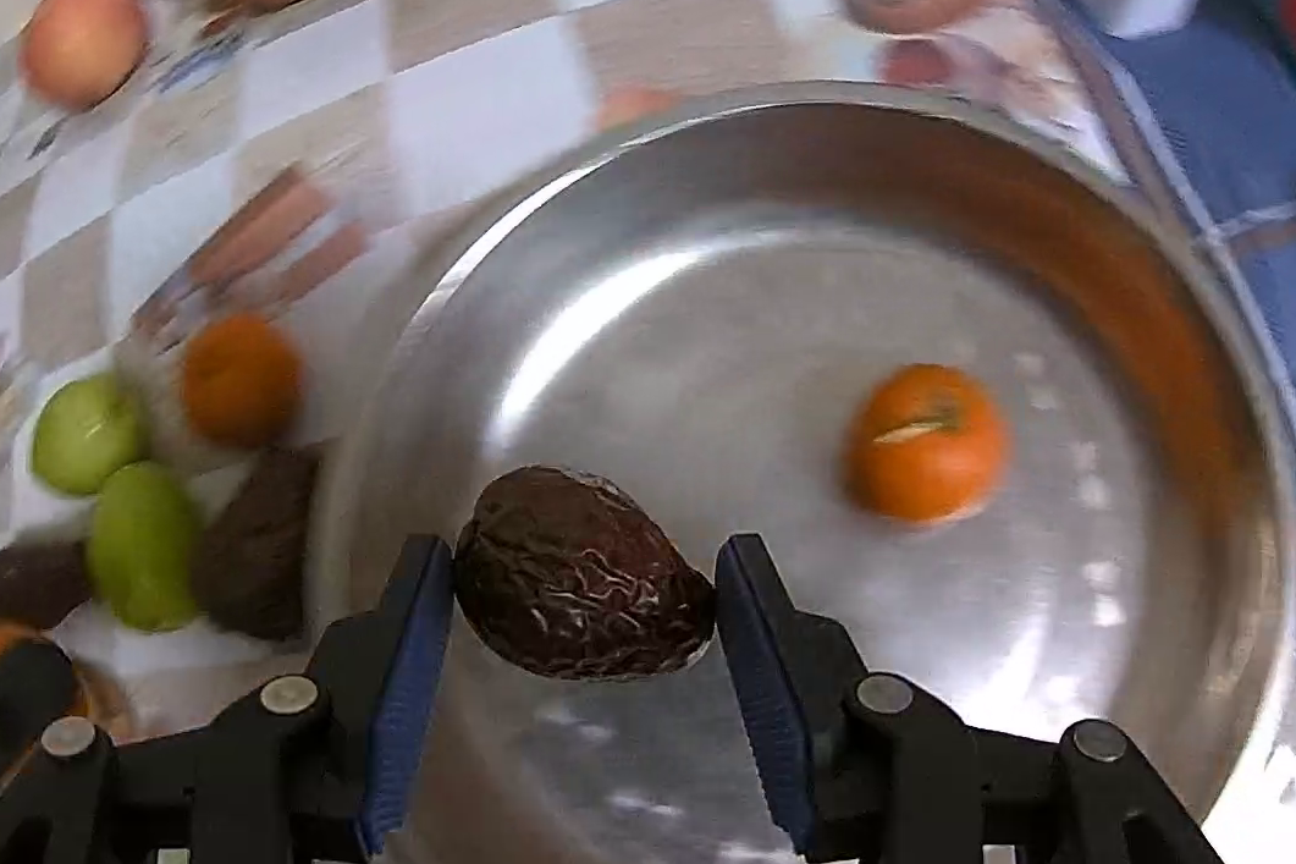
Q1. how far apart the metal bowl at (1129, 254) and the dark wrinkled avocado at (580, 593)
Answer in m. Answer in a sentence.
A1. A string stretched from the metal bowl at (1129, 254) to the dark wrinkled avocado at (580, 593) would measure 0.156 m.

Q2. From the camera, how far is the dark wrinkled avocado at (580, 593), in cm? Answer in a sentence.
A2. The dark wrinkled avocado at (580, 593) is at a depth of 10.5 cm.

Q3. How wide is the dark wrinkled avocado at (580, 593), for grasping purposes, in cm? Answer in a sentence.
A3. A grasp on the dark wrinkled avocado at (580, 593) requires a jaw opening of about 3.9 cm.

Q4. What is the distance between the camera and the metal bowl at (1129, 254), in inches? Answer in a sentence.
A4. The metal bowl at (1129, 254) has a depth from the camera of 5.9 in.

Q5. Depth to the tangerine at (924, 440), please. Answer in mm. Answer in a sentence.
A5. Along the camera's viewing axis, the tangerine at (924, 440) is 143 mm out.

